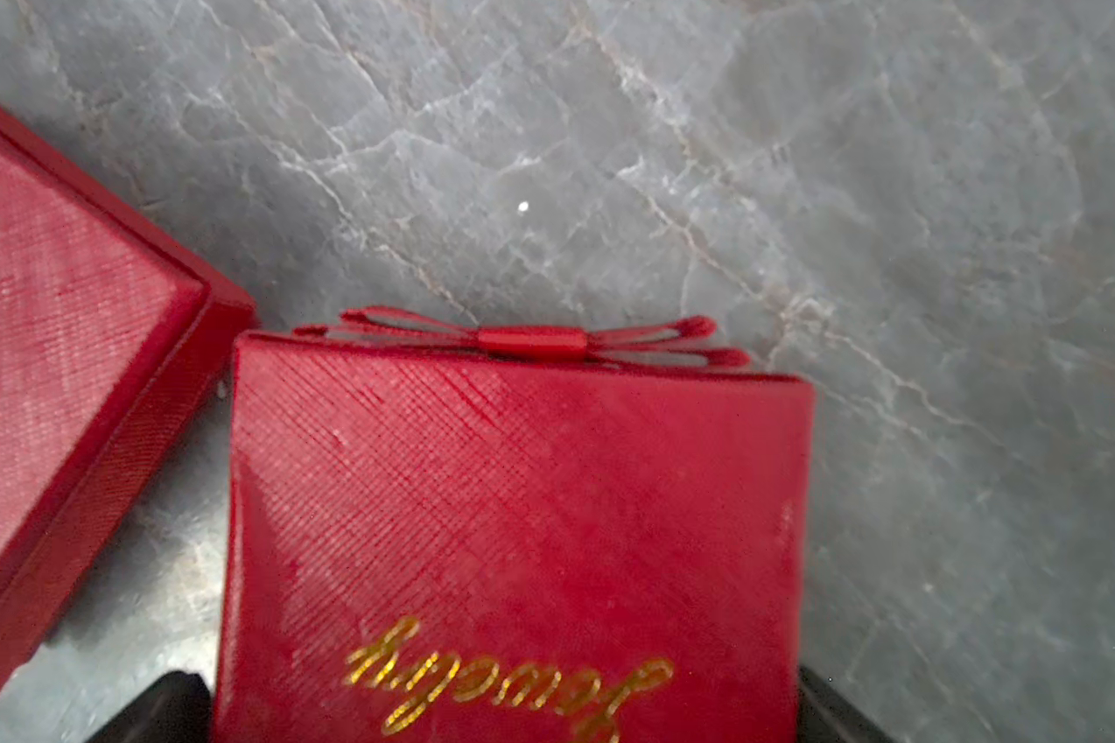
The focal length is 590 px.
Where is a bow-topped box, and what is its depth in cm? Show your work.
Location: (508, 693)
Endpoints: (226, 596), (798, 613)
Span in the image = √((798 − 226)² + (613 − 596)²) = 572 px
Physical span ≈ 7.8 cm
Distance from the camera = focal length × physical span / span in the image = 590 × 7.8 / 572 = 8.0 cm
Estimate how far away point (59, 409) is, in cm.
8.7
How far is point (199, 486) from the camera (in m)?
0.121
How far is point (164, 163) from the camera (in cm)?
12.5
